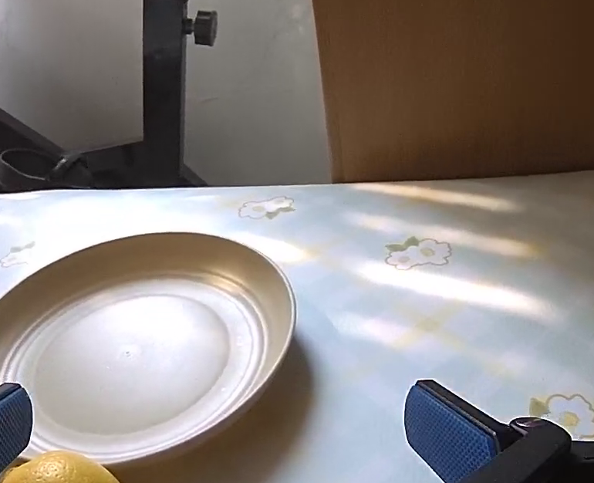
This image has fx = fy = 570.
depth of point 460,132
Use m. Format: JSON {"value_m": 0.490}
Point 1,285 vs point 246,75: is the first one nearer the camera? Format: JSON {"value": true}
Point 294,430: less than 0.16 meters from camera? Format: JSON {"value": false}
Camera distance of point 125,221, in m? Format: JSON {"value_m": 0.474}
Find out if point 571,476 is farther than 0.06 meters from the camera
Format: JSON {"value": true}
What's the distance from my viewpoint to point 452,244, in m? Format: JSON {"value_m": 0.390}
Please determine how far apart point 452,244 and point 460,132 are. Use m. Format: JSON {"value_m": 0.145}
